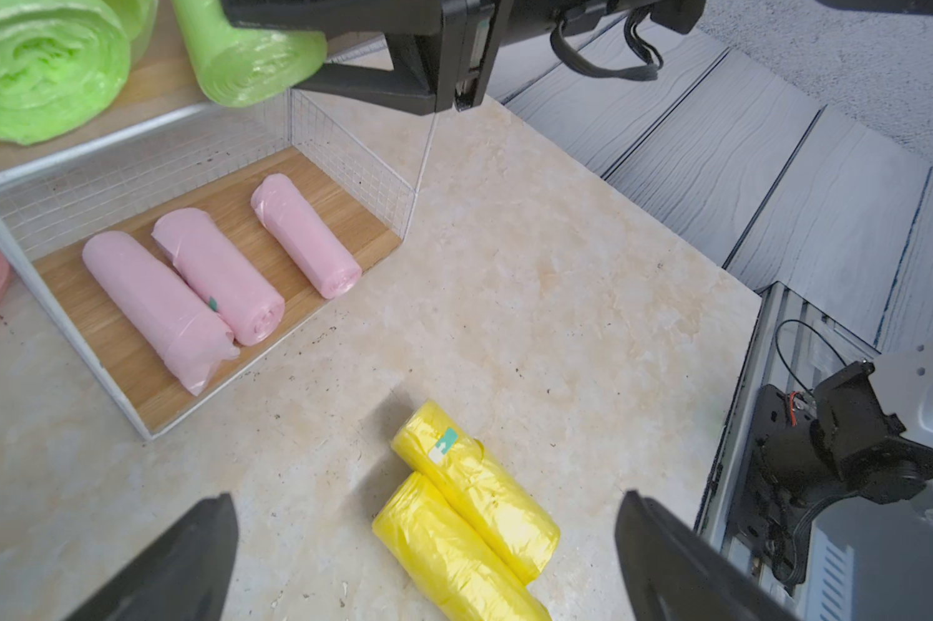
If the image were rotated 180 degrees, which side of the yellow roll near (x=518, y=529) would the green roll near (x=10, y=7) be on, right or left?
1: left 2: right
2: right
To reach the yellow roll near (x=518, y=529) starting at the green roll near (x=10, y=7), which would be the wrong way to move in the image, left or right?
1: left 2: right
1: left
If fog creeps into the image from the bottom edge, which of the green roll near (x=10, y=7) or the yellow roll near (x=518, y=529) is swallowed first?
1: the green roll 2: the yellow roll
2: the yellow roll
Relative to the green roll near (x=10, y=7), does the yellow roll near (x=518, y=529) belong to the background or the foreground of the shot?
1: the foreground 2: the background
2: the background
